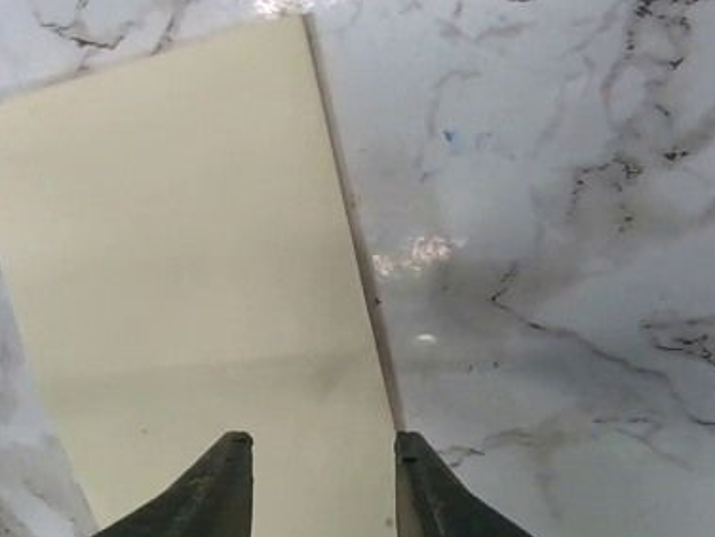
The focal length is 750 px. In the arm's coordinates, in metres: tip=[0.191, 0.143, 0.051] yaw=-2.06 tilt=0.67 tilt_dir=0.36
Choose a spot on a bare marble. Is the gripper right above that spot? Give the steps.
Bare marble: at (645, 126)
Going straight down, the gripper lands at: (412, 370)
Gap right in the picture ≈ 0.045 m
Gap up in the picture ≈ 0.060 m
Picture right, in the arm's axes = (cos(yaw), sin(yaw)) = (cos(-2.06), sin(-2.06)) = (-0.470, -0.883)
Picture up, in the arm's axes = (-sin(yaw), cos(yaw)) = (0.883, -0.470)
Move = gap right × picture right + gap up × picture up = 0.045 × (-0.470, -0.883) + 0.060 × (0.883, -0.470) = (0.032, -0.068) m
Target = tip + move = (0.191, 0.143) + (0.032, -0.068) = (0.223, 0.075) m
Length of the move = √(0.032² + (-0.068)²) = 0.075 m
Lined up (within 0.02 m)? 0.075 ≥ 0.02, so no
